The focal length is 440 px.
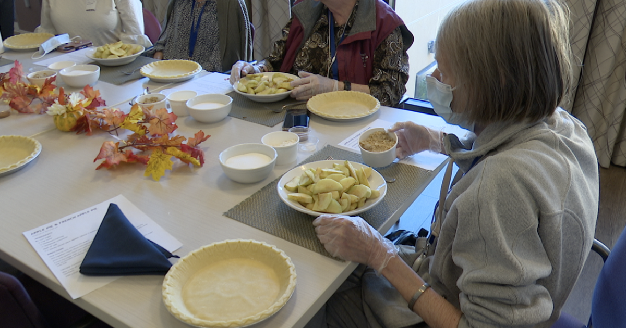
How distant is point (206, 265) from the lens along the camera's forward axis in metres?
0.95

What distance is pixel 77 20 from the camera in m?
2.93

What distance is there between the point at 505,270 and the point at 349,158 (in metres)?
0.65

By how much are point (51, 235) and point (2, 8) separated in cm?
330

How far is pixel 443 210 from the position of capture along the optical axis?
1.11m

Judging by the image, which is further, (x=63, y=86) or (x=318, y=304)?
(x=63, y=86)

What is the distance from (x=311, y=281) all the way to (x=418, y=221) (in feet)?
5.32

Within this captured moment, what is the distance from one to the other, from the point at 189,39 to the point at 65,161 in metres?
1.48

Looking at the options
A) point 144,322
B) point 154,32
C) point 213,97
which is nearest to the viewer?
point 144,322

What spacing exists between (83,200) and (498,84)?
108cm

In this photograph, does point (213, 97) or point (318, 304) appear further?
point (213, 97)

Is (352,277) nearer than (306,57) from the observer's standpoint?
Yes

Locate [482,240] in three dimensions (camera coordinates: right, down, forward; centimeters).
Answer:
(33, 15, 87)

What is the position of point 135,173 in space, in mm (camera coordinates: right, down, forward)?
(-538, 28, 1342)

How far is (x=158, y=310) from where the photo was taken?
0.85m

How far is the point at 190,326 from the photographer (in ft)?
2.70

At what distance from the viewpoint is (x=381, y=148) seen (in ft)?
4.36

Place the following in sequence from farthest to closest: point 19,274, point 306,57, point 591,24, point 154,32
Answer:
point 154,32 > point 591,24 > point 306,57 > point 19,274

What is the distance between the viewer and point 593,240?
107 centimetres

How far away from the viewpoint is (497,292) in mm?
844

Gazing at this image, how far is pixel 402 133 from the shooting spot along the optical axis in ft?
4.59

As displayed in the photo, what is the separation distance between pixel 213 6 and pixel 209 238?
194 cm

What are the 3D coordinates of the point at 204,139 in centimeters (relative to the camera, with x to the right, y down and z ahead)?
(-35, -8, 141)
